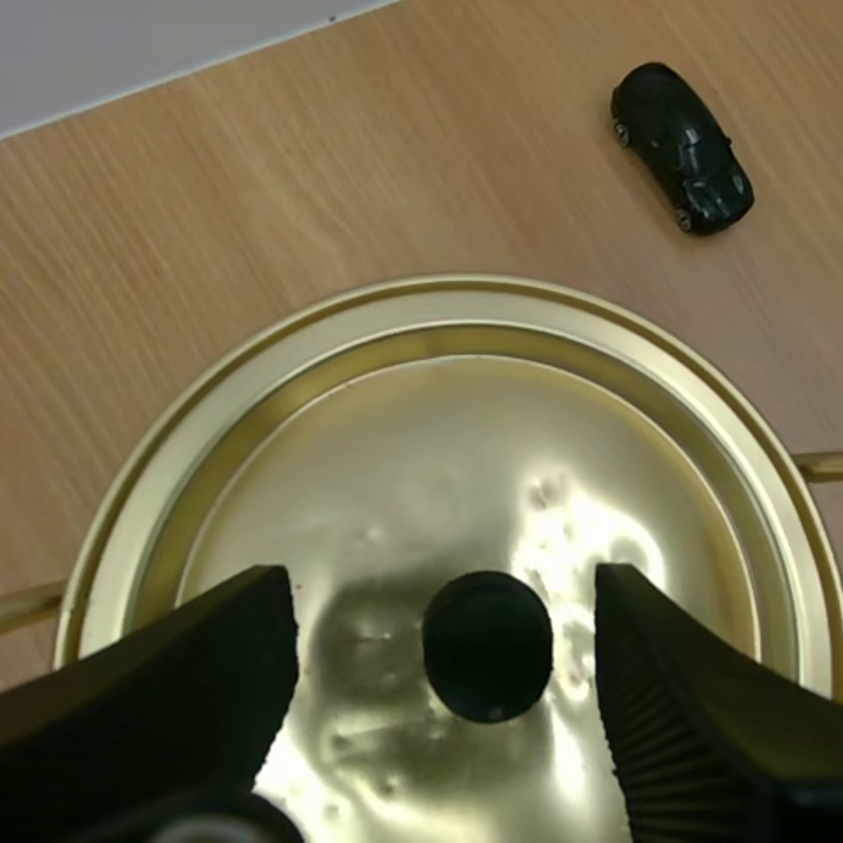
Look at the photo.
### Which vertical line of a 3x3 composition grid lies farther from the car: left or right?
Left

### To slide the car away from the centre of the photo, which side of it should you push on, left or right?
Left

